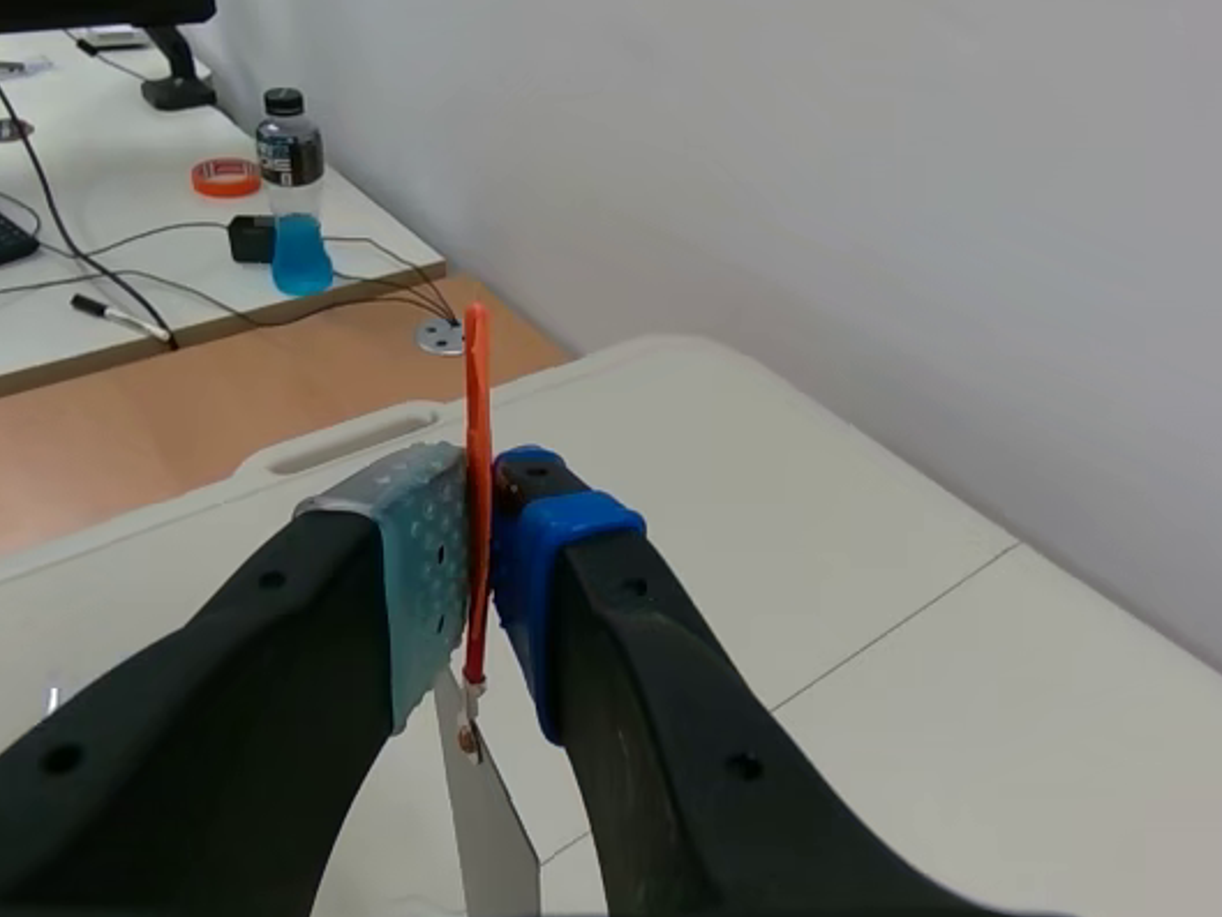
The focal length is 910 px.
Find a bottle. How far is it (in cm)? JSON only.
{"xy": [289, 144], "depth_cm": 92.0}
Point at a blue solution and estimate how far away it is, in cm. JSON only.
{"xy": [301, 259], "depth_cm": 101.7}
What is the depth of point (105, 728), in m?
0.066
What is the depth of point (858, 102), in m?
0.633
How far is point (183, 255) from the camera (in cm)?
106.5
